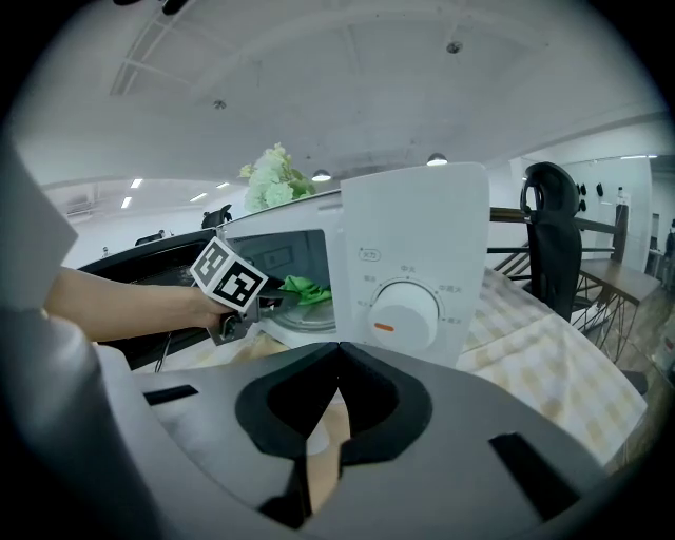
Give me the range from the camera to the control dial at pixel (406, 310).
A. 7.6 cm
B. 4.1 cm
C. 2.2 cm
A
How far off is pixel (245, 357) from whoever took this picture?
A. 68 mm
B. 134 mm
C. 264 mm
C
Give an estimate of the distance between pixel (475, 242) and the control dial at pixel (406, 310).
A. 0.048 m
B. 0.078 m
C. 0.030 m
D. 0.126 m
A
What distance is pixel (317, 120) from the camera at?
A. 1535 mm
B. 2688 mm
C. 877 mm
B
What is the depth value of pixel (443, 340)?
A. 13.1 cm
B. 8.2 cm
B
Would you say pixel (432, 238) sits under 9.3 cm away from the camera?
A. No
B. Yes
B
